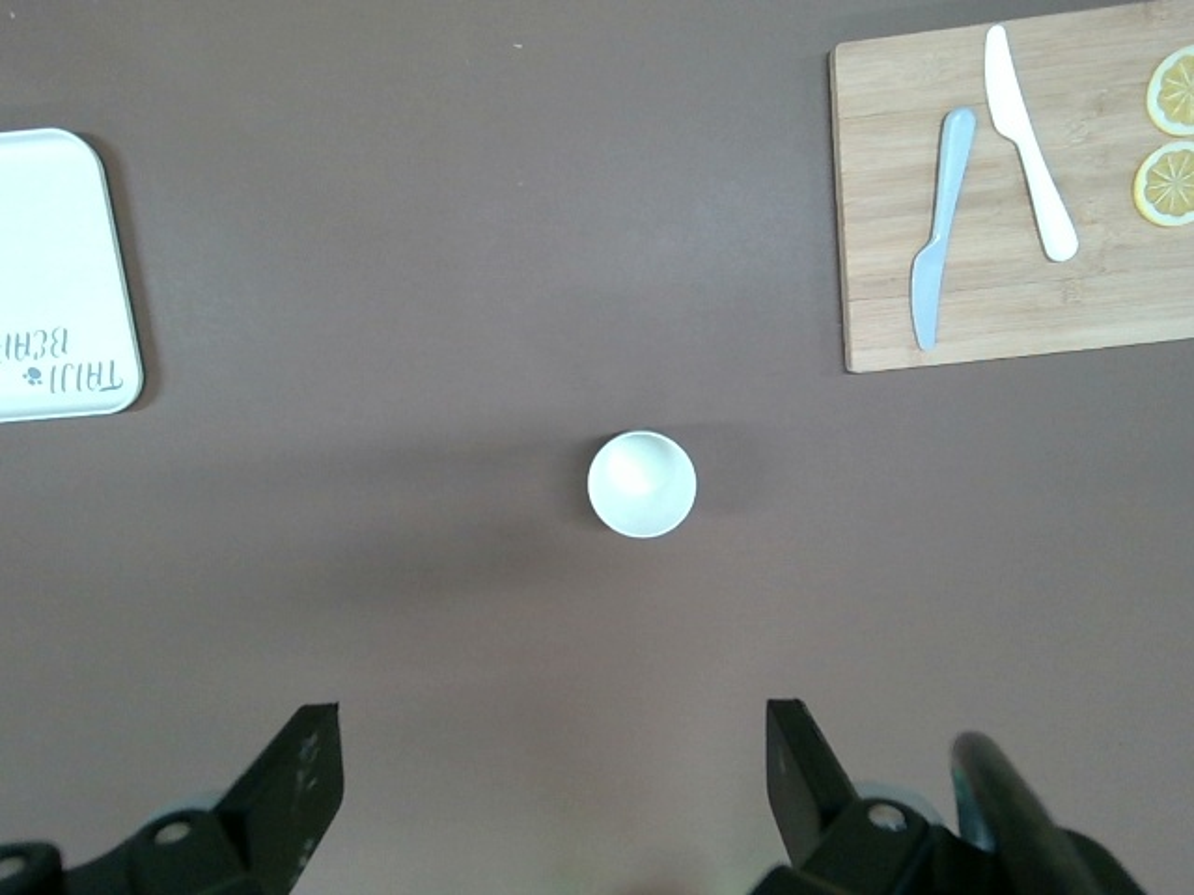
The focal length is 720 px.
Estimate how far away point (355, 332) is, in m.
0.578
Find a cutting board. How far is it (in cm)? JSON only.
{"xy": [1013, 302], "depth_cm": 54.7}
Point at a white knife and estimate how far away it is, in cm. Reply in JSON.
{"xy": [1004, 97], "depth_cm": 52.4}
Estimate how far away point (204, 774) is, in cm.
65.4
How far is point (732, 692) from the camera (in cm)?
62.3
